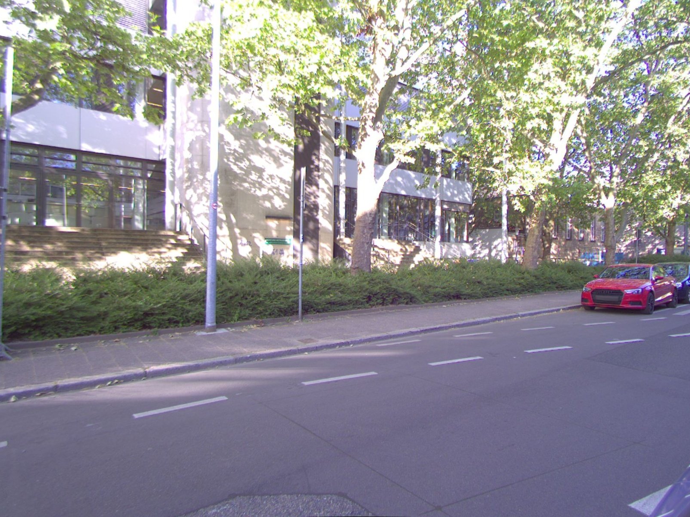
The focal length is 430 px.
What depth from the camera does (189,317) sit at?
8.16 m

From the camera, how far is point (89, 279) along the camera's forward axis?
804 cm

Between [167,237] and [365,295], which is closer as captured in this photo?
[365,295]

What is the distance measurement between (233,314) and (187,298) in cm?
93

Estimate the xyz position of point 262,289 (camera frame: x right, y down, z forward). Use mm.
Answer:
(-1787, 647, 9378)

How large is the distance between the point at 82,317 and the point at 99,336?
20.4 inches

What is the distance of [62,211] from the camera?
19.9 m

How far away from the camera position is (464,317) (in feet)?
33.8

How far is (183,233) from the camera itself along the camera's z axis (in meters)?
16.6

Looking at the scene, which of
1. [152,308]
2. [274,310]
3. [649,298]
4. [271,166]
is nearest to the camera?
[152,308]

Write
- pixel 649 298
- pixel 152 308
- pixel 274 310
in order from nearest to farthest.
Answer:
pixel 152 308 < pixel 274 310 < pixel 649 298

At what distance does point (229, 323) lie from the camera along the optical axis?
849cm

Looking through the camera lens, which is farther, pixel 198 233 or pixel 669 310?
pixel 198 233

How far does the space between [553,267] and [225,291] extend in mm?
16016

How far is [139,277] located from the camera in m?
8.72

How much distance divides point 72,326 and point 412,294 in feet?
25.9

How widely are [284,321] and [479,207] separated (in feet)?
127

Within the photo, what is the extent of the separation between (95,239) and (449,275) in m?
11.7

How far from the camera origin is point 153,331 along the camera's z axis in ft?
25.1

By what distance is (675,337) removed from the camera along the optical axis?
7.91 metres

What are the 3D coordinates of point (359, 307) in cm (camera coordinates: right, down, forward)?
(37, 116, 1058)

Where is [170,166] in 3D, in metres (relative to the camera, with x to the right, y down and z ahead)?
(-6.57, -3.36, 16.42)

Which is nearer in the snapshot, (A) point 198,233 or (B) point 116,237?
(B) point 116,237
